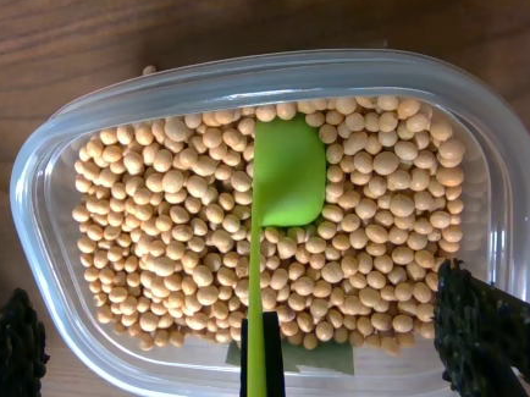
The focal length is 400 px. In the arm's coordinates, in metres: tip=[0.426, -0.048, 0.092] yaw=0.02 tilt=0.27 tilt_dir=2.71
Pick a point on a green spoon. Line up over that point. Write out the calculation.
Green spoon: pixel (288, 199)
Where the gripper would land: (258, 230)
Offset right in the image ~ 0.010 m
Offset up in the image ~ 0.013 m
Image right, in the arm's axes = (cos(yaw), sin(yaw)) = (cos(0.02), sin(0.02)) = (1.000, 0.020)
Image up, in the arm's axes = (-sin(yaw), cos(yaw)) = (-0.020, 1.000)
Move = offset right * image right + offset up * image up = 0.010 * (1.000, 0.020) + 0.013 * (-0.020, 1.000) = (0.010, 0.013) m
New position = tip + move = (0.426, -0.048) + (0.010, 0.013) = (0.436, -0.035) m
Length of the move = sqrt(0.010**2 + 0.013**2) = 0.016 m
Lined up before the move (within 0.02 m)? 0.016 < 0.02, so yes
